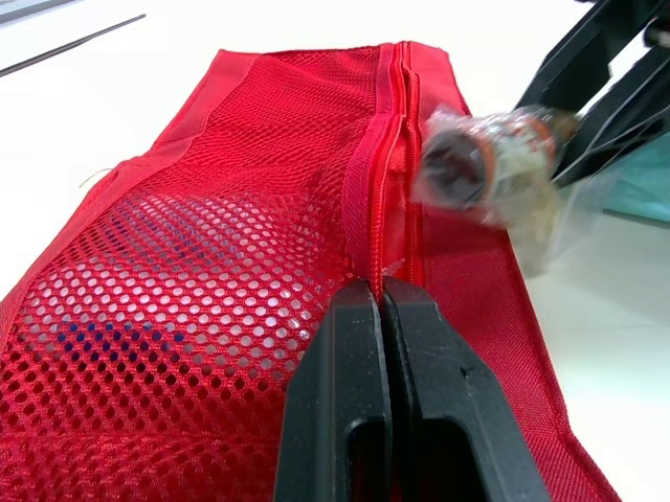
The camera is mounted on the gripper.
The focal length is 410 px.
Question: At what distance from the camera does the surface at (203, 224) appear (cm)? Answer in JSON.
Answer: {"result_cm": 12.7}

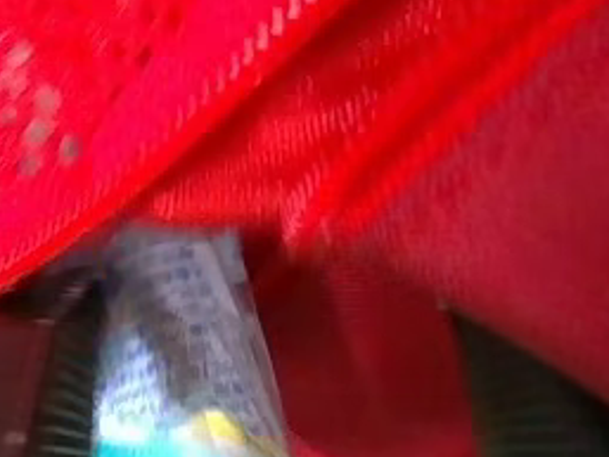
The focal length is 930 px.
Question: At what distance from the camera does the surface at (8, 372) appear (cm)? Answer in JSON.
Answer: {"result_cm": 6.7}

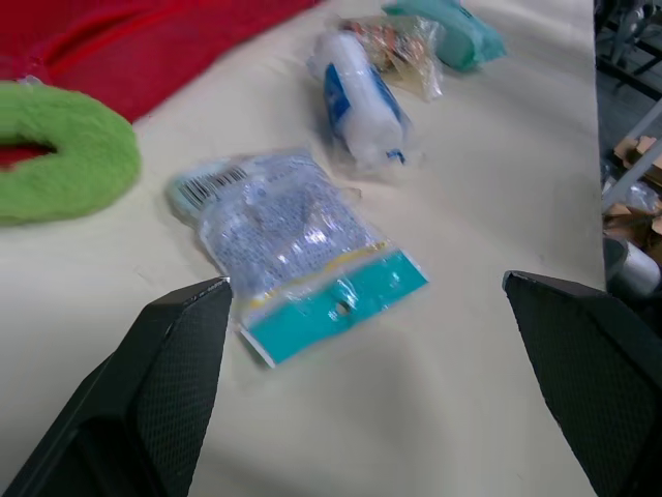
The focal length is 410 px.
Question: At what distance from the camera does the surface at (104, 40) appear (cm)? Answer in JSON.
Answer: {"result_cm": 21.0}

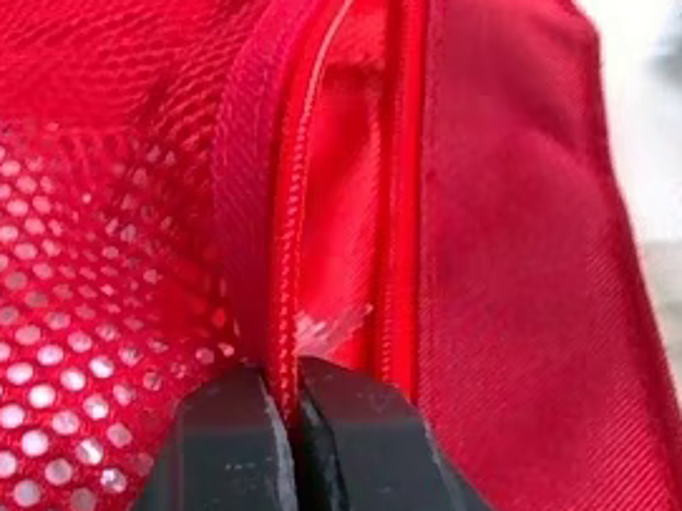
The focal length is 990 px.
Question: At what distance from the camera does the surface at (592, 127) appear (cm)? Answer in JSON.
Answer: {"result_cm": 18.0}

